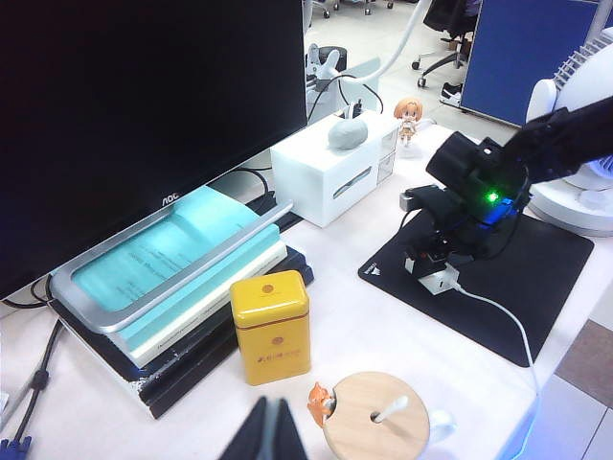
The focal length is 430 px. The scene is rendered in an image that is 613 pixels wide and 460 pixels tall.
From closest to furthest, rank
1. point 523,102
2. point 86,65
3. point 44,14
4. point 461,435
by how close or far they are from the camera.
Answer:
point 44,14 < point 86,65 < point 461,435 < point 523,102

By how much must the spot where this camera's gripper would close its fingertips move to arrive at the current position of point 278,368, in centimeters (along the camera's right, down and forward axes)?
(-3.5, 13.0, 43.9)

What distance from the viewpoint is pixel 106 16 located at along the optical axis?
393 mm

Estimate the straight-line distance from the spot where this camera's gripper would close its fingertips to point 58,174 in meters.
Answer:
0.411

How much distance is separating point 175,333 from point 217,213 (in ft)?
0.644

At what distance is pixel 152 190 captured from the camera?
0.509m

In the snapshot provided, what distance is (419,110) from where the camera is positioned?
92.4cm

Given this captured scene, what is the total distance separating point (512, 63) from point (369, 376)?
2.564 m

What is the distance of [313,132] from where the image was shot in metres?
0.805

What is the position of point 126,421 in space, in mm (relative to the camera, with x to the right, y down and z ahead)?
(-220, 223, 513)

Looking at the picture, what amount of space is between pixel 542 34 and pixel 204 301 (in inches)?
98.40

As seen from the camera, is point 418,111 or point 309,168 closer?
point 309,168

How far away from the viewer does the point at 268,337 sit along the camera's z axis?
49.1 cm

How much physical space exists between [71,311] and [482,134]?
8.710 ft

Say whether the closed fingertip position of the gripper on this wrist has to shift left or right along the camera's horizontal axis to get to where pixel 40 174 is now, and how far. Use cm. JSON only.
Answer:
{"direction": "left", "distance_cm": 24.5}

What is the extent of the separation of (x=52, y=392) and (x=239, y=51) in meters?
0.480

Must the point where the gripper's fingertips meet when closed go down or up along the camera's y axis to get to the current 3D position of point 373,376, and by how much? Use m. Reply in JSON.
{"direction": "down", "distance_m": 0.116}

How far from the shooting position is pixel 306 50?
0.855 m

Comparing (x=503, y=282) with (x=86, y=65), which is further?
(x=503, y=282)

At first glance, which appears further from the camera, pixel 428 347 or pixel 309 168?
pixel 309 168

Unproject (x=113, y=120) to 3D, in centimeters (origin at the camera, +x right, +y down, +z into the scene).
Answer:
(-20.2, -11.1, 43.9)

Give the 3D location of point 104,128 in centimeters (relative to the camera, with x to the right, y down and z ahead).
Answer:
(-20.9, -10.2, 43.5)

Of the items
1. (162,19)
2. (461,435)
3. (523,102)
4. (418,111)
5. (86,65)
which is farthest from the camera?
(523,102)

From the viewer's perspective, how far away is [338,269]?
70.0cm

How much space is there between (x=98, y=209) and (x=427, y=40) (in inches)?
169.01

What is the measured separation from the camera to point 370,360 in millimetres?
570

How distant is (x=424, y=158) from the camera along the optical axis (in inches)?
37.92
